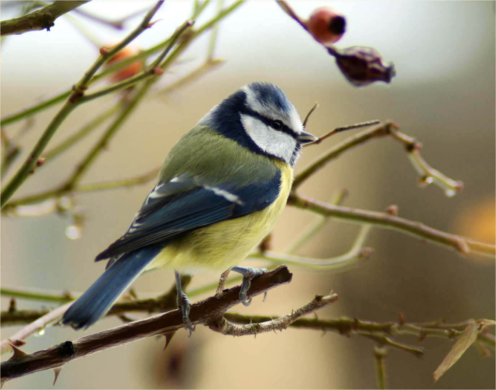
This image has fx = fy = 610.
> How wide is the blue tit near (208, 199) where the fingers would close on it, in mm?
52
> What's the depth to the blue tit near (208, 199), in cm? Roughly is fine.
21
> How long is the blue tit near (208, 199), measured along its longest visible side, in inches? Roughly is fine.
4
